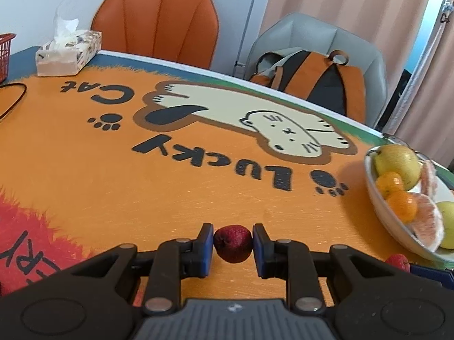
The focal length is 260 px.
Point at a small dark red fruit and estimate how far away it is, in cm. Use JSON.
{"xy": [233, 244], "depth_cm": 13.4}
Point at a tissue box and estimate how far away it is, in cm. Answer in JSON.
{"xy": [59, 58], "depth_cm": 32.8}
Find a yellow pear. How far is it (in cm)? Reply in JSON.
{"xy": [398, 158], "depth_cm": 28.2}
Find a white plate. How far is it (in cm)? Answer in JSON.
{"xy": [394, 225], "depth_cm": 22.5}
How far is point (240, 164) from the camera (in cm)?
28.6
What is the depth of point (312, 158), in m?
0.334
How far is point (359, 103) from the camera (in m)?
0.666
